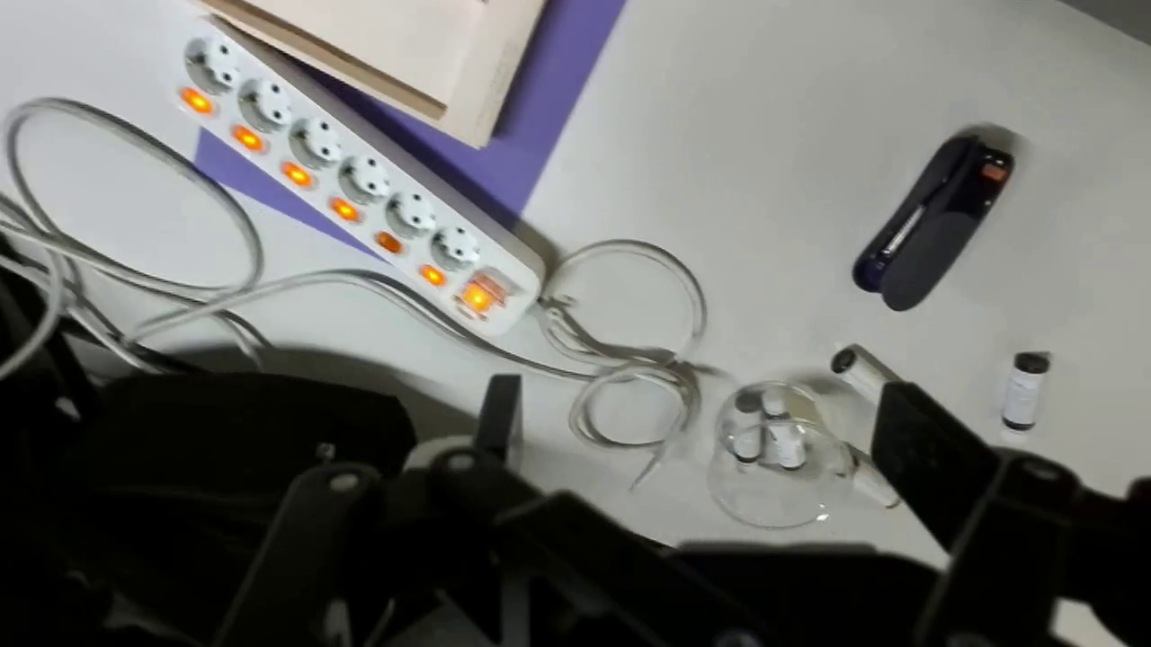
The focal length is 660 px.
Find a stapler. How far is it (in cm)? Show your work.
Position in the image: (936, 220)
Opposite edges: (880, 294), (1004, 127)
Apparent span = √((1004 - 880)² + (294 - 127)²) = 208 px
Real span ≈ 14.7 cm
Distance = focal length · real span / apparent span = 660 · 14.7 / 208 = 46.6 cm
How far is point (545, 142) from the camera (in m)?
0.508
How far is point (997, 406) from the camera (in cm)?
58.2
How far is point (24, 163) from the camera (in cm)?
55.8
